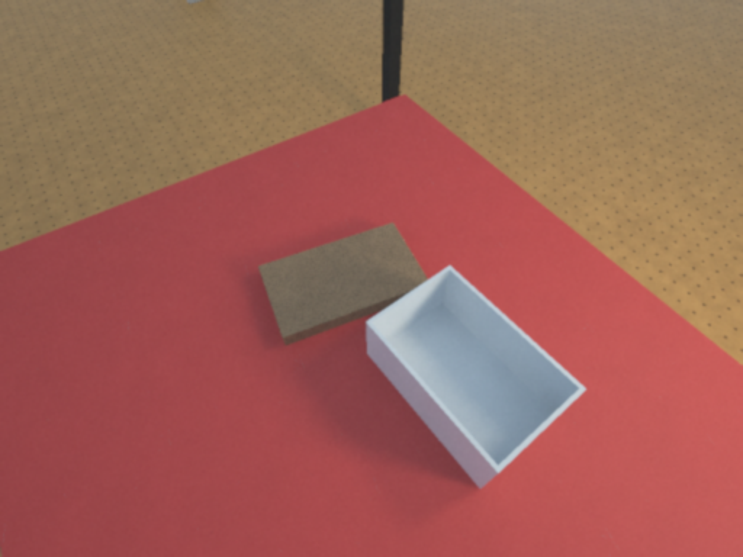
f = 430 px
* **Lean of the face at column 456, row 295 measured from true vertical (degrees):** 0
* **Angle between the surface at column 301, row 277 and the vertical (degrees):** 90
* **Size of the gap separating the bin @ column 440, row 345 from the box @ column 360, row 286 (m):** 0.024
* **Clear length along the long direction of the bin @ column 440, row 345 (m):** 0.221
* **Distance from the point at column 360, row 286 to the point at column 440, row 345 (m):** 0.153
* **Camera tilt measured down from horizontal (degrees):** 55
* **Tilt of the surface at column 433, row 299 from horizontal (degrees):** 89
